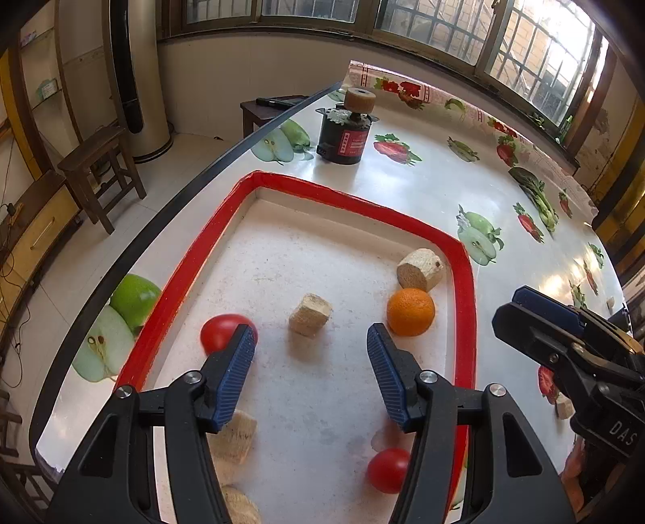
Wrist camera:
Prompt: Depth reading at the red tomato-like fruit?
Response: That's 12.4 cm.

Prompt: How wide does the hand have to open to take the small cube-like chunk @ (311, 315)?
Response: Looks like 2.0 cm.

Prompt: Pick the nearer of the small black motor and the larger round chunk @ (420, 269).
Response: The larger round chunk is nearer.

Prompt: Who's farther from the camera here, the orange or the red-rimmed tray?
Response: My answer is the red-rimmed tray.

